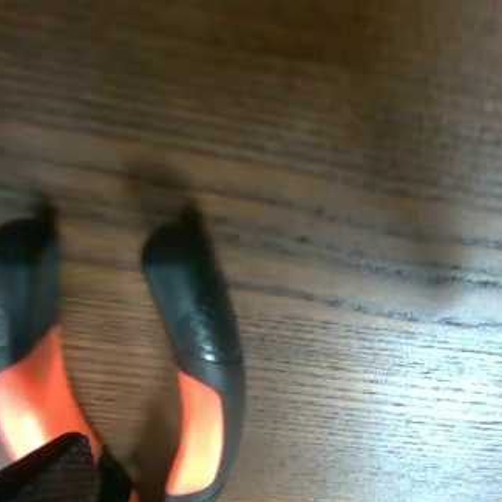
Does the pliers lie on the left-hand or right-hand side of the gripper?

left

How deep is the pliers relative to the fingertips, in the gripper's pointing direction (meters)? A rough figure will do.

0.01 meters

